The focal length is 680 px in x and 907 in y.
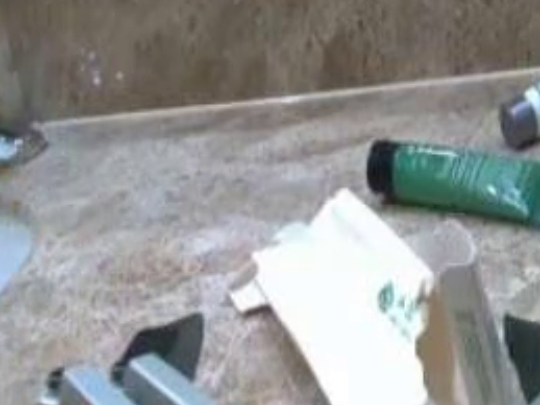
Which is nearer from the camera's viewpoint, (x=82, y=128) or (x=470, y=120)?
(x=470, y=120)

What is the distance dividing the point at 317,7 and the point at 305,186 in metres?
0.151

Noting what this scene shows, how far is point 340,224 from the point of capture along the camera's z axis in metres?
0.329

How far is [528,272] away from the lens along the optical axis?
0.304 meters

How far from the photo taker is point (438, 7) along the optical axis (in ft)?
1.606

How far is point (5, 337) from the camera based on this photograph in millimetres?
399

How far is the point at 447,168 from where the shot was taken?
1.167 feet

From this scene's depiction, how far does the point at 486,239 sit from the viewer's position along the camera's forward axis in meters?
0.333

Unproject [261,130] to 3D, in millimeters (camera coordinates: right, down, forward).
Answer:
(-6, -44, 542)

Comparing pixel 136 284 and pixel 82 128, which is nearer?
pixel 136 284

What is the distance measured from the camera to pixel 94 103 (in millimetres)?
698

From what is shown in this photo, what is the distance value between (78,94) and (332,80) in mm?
291

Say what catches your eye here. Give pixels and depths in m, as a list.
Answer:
- flat white paper scrap [347,305]: 0.297 m

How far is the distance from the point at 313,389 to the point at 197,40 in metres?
0.373

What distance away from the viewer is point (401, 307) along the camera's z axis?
0.926 feet

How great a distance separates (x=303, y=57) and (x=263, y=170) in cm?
11.5

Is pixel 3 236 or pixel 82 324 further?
pixel 3 236

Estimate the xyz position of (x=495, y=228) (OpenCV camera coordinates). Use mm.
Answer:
(114, 10, 337)
